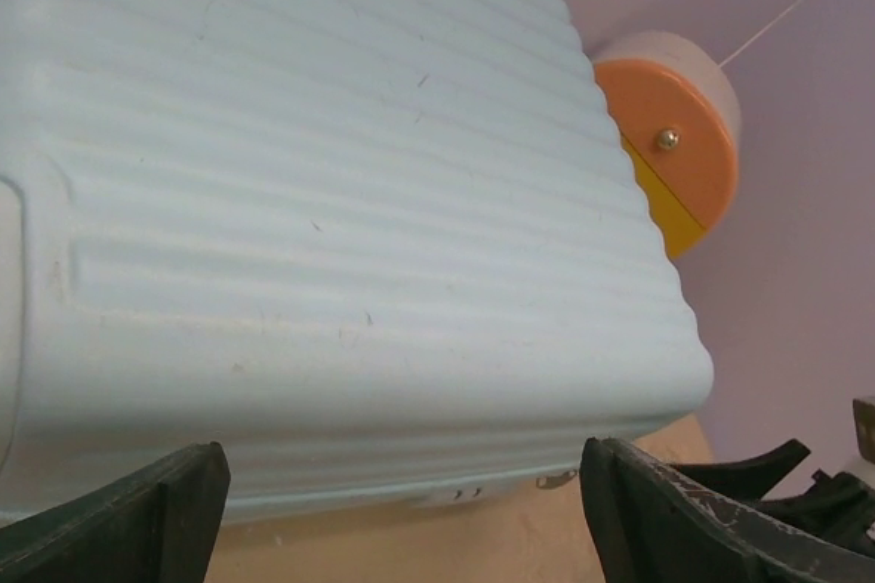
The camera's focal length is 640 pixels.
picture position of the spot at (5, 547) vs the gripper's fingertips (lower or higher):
Lower.
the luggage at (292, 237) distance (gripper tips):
11 centimeters.
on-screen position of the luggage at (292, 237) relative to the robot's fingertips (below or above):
Above.
